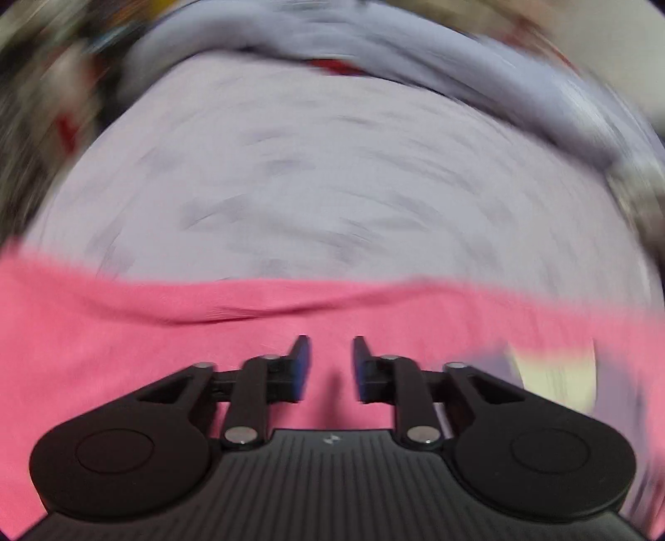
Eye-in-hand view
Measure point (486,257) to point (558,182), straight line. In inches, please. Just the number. 16.6
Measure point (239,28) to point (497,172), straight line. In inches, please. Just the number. 21.0
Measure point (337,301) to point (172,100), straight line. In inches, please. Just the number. 14.2
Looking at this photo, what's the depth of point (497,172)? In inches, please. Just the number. 16.9
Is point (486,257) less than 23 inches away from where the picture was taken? Yes.
